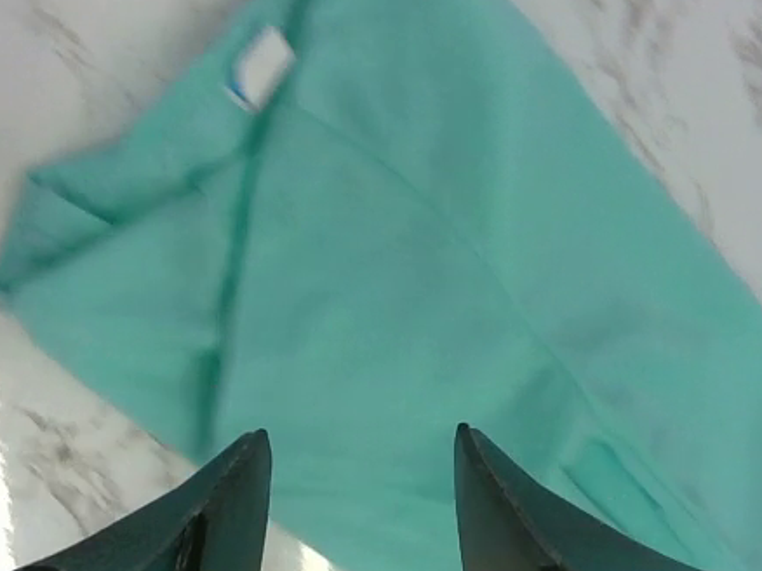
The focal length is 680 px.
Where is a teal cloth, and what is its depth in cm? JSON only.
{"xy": [374, 263], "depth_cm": 26.7}
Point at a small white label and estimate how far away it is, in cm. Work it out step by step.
Position in the image: (265, 60)
Edge pixels: (236, 101), (284, 37)
Apparent size = √((284 − 236)² + (101 − 37)²) = 80 px
Physical size ≈ 3.0 cm
Distance from the camera = focal length × physical size ÷ apparent size = 680 × 3.0 ÷ 80 = 25.5 cm
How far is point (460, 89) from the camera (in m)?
0.271
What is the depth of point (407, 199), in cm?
26.8
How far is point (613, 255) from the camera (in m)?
0.312
